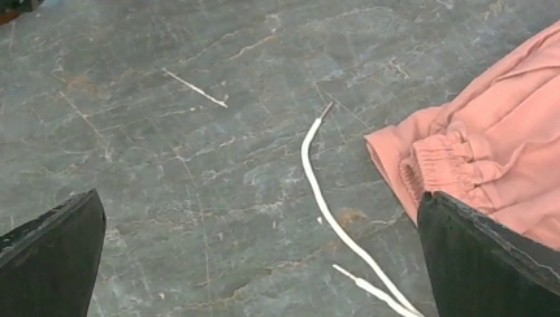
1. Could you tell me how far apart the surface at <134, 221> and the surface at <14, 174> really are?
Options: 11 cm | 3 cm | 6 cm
11 cm
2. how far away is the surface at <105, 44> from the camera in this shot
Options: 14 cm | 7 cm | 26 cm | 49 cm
49 cm
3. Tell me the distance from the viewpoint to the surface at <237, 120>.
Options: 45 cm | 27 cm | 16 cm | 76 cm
45 cm
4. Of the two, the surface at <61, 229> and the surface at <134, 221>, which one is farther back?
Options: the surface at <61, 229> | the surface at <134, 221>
the surface at <134, 221>
